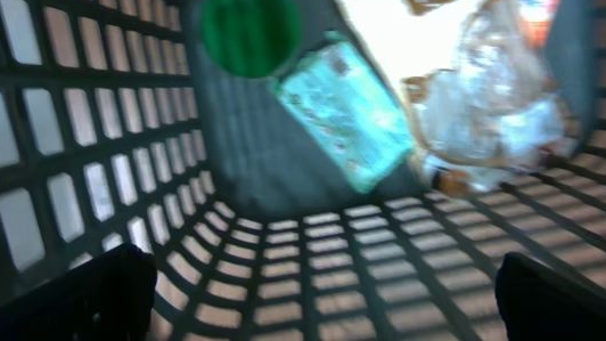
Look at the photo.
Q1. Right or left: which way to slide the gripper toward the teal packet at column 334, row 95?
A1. Going by the photo, right.

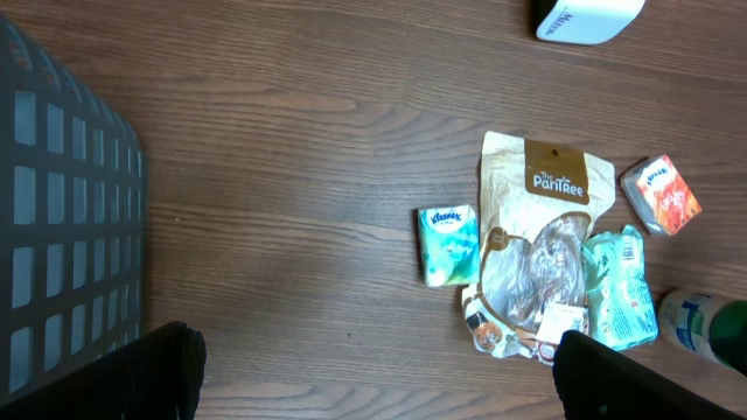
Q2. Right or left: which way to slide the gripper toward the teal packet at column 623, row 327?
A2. Going by the photo, right.

